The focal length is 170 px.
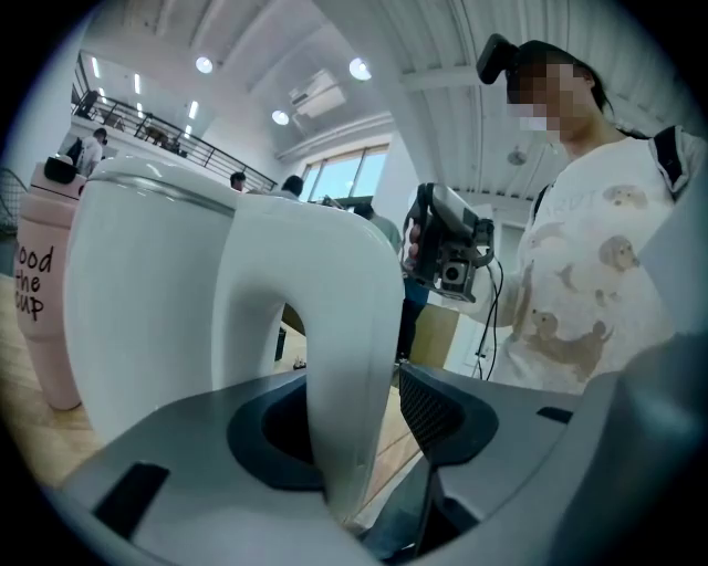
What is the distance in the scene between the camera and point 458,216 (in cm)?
14.8

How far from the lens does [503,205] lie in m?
1.943

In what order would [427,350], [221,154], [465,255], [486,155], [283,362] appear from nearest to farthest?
1. [465,255]
2. [283,362]
3. [486,155]
4. [427,350]
5. [221,154]

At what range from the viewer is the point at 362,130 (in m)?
3.337

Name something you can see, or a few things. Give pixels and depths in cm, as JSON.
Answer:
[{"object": "handle", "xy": [343, 365], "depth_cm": 5.4}]

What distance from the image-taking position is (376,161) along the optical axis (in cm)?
349.8

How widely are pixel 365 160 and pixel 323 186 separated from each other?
1.377 m

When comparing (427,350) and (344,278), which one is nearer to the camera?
(344,278)

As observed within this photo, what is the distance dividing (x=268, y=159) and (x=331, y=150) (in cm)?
234.6

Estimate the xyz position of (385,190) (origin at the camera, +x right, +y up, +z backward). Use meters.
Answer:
(0.546, 1.804, -2.988)

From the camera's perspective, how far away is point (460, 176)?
6.498 ft

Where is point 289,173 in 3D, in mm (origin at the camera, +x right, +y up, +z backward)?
(-2394, 3883, -5017)

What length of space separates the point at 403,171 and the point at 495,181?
1.665 m

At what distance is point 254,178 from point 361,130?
3749 millimetres

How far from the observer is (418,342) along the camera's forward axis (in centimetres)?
238.4

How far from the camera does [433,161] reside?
71.90 inches

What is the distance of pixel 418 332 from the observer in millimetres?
2395

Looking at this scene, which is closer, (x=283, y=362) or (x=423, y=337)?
(x=283, y=362)
